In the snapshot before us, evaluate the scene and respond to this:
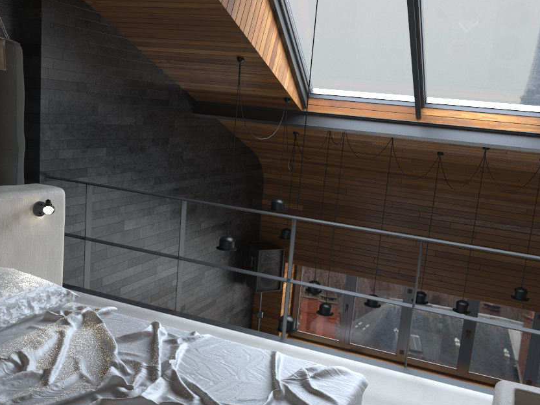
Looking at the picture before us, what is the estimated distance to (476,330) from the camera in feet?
28.3

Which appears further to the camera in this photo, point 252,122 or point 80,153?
point 252,122

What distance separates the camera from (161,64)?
6.19 m

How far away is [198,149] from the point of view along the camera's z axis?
7.28 meters

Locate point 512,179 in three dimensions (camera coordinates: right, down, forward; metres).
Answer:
(3.05, -0.29, 7.13)

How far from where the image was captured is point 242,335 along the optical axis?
4.24m

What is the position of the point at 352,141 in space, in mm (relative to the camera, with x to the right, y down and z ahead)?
(1030, -762, 7167)

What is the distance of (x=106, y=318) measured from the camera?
2727 mm

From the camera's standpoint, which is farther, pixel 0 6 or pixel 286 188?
pixel 286 188

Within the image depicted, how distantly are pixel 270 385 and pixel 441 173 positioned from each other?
5943mm

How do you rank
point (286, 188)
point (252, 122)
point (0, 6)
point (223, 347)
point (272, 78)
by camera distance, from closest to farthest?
point (223, 347) < point (0, 6) < point (272, 78) < point (252, 122) < point (286, 188)

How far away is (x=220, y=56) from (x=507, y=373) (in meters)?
6.39

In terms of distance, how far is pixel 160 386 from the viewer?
209cm

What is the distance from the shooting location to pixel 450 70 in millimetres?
5619

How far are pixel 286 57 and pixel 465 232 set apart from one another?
3872mm

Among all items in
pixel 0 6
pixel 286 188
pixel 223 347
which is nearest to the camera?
pixel 223 347

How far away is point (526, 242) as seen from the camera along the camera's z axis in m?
7.74

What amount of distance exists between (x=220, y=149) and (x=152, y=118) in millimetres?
1631

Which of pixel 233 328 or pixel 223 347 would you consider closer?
pixel 223 347

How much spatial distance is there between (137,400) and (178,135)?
5117 mm

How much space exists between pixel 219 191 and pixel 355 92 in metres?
2.52

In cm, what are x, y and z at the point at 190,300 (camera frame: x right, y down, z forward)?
(-105, 130, 763)

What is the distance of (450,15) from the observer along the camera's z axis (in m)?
5.09
